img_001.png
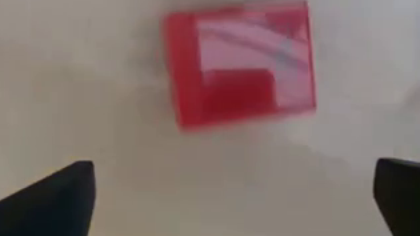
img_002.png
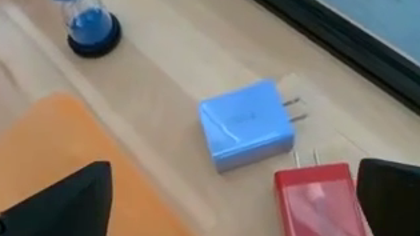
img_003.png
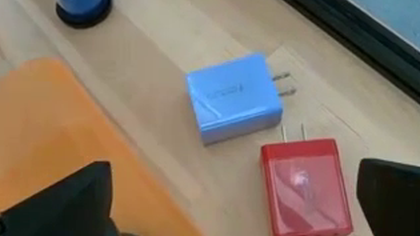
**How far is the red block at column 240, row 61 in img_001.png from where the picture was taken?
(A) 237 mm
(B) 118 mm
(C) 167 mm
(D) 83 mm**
(C)

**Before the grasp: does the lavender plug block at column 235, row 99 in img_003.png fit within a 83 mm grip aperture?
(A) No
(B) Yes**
(B)

